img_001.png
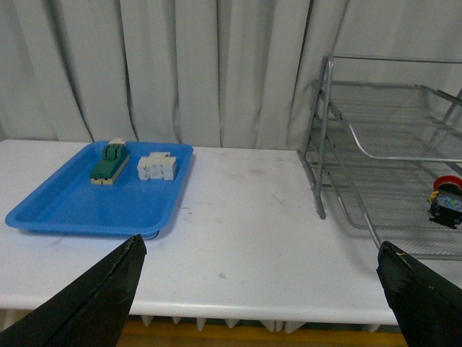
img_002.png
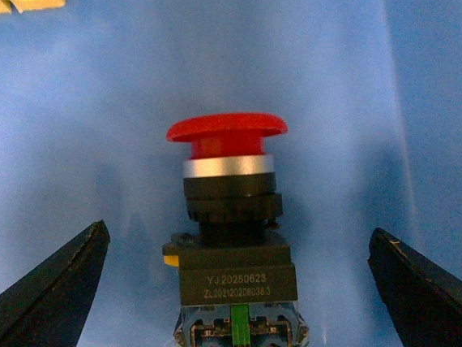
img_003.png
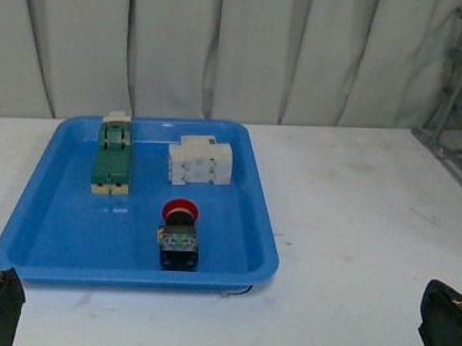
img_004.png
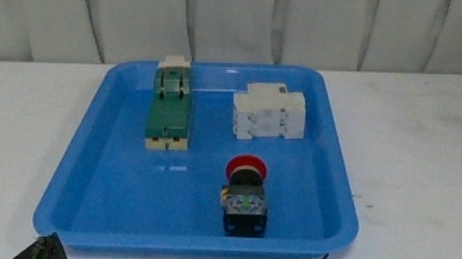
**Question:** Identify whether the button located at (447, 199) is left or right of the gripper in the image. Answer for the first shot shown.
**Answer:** Right.

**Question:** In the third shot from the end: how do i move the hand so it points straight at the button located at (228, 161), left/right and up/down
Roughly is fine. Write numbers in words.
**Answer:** Left zero centimetres, up two centimetres.

